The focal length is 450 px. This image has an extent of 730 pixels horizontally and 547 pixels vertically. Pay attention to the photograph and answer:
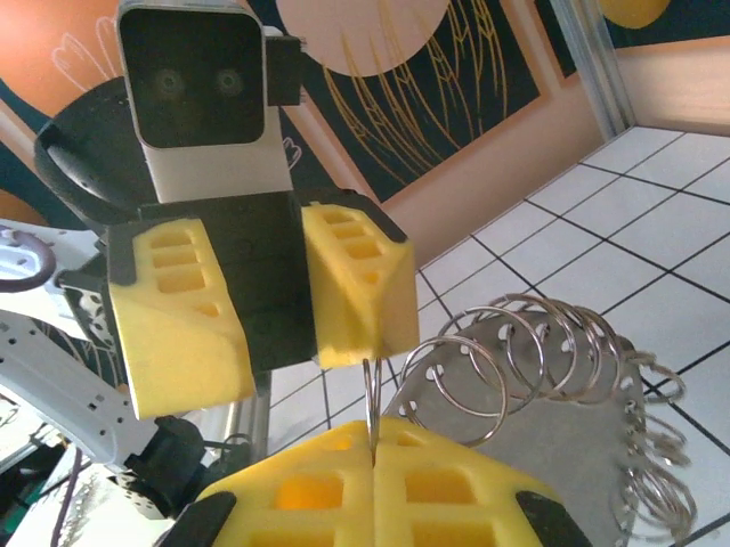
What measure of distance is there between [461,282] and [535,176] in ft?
0.85

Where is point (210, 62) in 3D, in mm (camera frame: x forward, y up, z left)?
(145, 70, 50)

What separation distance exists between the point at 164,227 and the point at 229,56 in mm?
61

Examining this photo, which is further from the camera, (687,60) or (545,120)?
(545,120)

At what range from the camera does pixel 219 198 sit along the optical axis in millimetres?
159

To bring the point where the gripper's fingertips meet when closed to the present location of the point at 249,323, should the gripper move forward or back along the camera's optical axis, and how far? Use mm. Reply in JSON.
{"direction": "forward", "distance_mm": 76}

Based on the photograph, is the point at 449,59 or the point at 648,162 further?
the point at 449,59

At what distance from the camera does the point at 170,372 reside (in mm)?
97

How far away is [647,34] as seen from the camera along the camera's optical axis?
0.60 meters

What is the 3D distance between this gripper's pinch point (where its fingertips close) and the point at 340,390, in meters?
0.52

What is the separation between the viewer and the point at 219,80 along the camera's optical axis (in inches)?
5.85

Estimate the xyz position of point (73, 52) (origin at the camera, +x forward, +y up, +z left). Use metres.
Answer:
(0.601, 0.304, 0.393)

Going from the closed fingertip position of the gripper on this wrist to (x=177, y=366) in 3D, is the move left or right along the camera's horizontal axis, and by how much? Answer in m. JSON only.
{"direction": "left", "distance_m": 0.042}

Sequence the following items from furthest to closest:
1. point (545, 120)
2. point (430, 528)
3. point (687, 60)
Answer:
point (545, 120) > point (687, 60) > point (430, 528)

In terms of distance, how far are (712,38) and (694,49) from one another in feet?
0.09

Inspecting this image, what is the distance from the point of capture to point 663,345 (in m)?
0.38

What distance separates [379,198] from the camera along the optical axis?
29.08 inches

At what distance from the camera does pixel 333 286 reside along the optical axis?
12.8 cm

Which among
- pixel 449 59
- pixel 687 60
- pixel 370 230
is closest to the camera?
pixel 370 230

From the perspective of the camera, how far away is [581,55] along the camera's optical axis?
68.6 cm

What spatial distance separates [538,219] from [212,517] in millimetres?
657

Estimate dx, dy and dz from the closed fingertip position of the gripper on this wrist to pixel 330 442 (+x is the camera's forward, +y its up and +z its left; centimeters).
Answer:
(-1.4, 0.5, 0.8)

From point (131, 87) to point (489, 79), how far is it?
2.185 ft

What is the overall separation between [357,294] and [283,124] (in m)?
0.63

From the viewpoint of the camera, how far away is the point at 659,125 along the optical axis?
673 millimetres

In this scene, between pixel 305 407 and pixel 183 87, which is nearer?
pixel 183 87

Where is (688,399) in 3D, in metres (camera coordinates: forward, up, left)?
(0.336, -0.091, -0.244)
